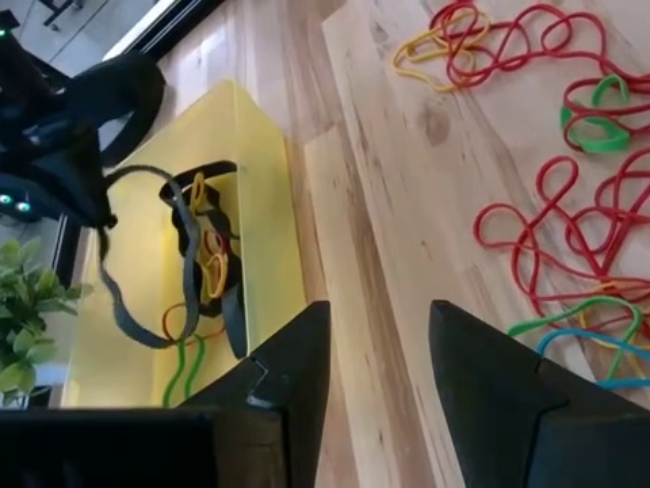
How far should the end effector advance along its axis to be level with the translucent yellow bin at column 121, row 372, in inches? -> about 7.9 in
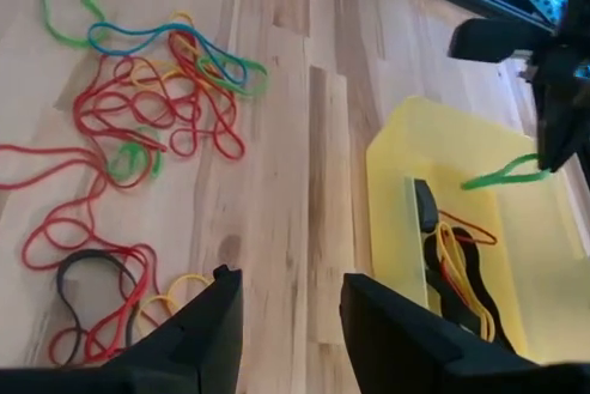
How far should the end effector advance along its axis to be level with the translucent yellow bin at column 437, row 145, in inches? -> about 11.6 in
